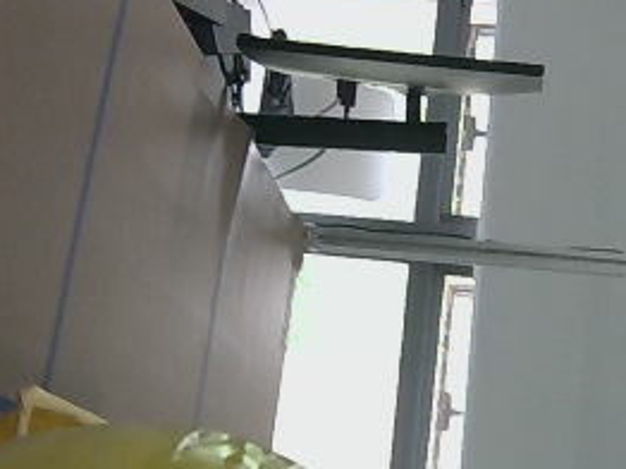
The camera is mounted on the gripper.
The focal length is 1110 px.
shallower of the spot at column 115, row 407 and the spot at column 10, row 130 ... The spot at column 10, row 130.
depth difference (the spot at column 383, row 125 farther than the spot at column 101, row 276) ... 18 in.
greater camera distance (the spot at column 75, row 369, the spot at column 216, row 417) ... The spot at column 216, row 417.
the spot at column 182, row 197 camera distance ... 43 in.
distance from the spot at column 10, row 130 to the spot at column 383, row 125 ... 27 in.
the spot at column 115, row 407 to the spot at column 182, row 197 straight line ... 9 in.
distance between the spot at column 216, row 417 and the spot at column 75, row 369 ... 17 in.
